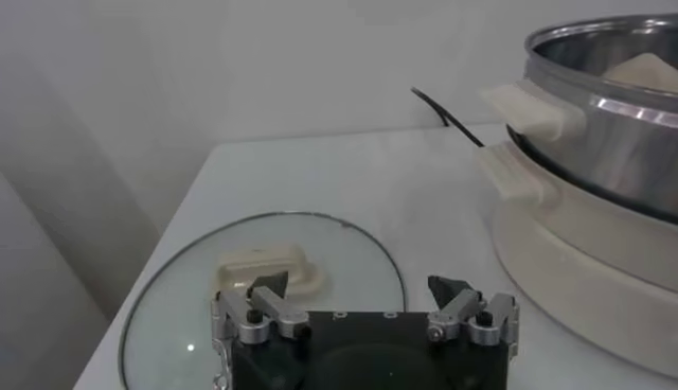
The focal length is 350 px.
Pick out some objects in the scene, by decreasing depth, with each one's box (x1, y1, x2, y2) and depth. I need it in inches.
1. glass pot lid: [119, 212, 406, 390], 13.2 in
2. beige food item: [603, 53, 678, 93], 12.7 in
3. cream electric cooker: [478, 15, 678, 377], 10.1 in
4. metal steamer pot: [485, 14, 678, 224], 9.0 in

